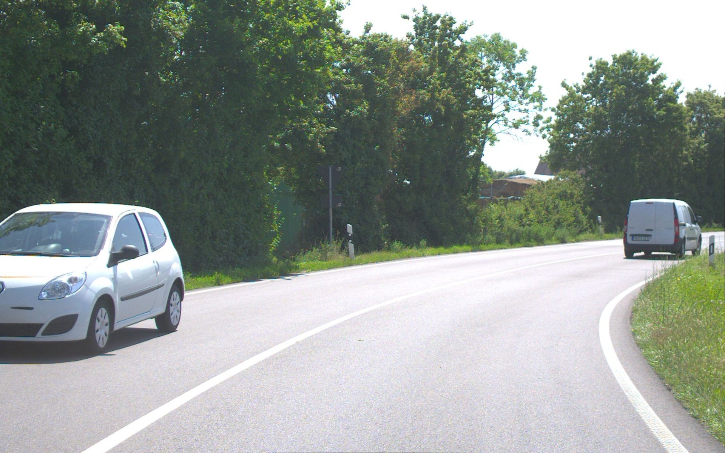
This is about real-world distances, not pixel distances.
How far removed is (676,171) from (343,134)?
3409 cm

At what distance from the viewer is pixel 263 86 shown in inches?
1082

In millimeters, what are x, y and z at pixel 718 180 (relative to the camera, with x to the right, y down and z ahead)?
(19547, -2250, 70582)

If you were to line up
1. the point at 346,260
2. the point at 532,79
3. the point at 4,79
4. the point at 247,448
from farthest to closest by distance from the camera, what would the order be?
the point at 532,79
the point at 346,260
the point at 4,79
the point at 247,448

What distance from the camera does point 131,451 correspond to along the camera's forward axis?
7985mm

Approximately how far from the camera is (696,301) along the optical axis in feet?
56.2

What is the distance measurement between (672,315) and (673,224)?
22678 millimetres

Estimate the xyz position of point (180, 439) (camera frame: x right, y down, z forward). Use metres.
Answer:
(-1.16, 1.40, 8.40)

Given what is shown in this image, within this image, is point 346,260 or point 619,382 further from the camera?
point 346,260

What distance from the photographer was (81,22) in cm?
2399

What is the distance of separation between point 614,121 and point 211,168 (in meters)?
36.8

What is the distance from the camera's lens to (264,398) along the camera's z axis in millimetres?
10211

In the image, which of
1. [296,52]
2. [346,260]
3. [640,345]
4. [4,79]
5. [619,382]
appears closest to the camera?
[619,382]

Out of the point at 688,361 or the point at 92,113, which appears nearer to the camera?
the point at 688,361

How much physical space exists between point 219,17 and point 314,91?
18.0 feet

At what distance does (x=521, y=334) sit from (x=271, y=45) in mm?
13991

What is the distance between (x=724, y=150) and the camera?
70.1m

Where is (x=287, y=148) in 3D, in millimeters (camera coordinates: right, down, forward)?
(-2075, -2078, 36838)

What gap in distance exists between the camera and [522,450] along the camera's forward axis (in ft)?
27.2

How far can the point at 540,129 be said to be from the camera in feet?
166

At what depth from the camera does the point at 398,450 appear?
8.15m

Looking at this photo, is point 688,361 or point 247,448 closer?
point 247,448

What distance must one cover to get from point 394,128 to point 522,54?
37.9 ft
